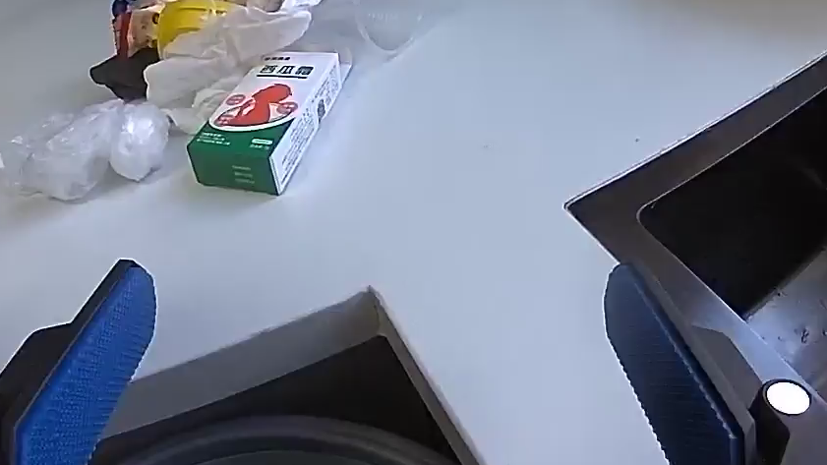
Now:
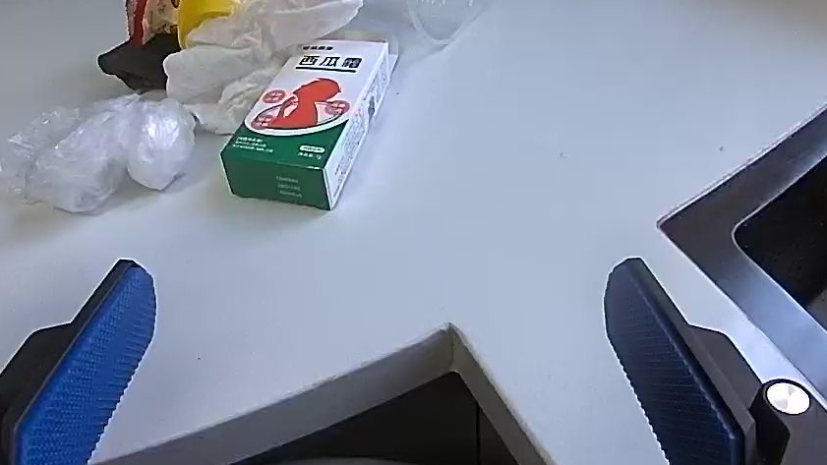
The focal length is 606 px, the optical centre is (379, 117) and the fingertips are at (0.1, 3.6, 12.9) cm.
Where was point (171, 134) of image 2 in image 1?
[147, 131]
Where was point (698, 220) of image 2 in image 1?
[609, 203]
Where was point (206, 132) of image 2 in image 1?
[179, 132]
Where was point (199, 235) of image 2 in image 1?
[170, 219]
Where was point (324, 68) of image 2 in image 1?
[281, 75]
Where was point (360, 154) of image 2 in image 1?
[309, 148]
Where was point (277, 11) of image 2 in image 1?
[239, 25]
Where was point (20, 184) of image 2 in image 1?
[19, 177]
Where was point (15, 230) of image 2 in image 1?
[13, 217]
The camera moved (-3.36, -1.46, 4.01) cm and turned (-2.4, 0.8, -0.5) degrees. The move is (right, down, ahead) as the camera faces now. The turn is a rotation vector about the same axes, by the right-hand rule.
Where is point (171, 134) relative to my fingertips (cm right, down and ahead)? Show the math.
Match in image 1: (147, 131)
Lens distortion: too large to triangulate
Depth by eye ≈ 28.1 cm
Right of the camera ≈ -10.0 cm
Down from the camera ≈ 0.8 cm
From the fingertips = (right, down, depth) - fingertips = (-10.0, 0.8, 28.1) - (0.1, 3.6, 12.9) = (-10.1, -2.8, 15.2) cm
Between the fingers? no
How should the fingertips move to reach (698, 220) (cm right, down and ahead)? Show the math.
Match in image 1: (609, 203)
Lens distortion: too large to triangulate
Depth by eye ≈ 23.0 cm
Right of the camera ≈ 13.6 cm
Down from the camera ≈ 4.4 cm
From the fingertips = (right, down, depth) - fingertips = (13.6, 4.4, 23.0) - (0.1, 3.6, 12.9) = (13.5, 0.8, 10.1) cm
Between the fingers? no
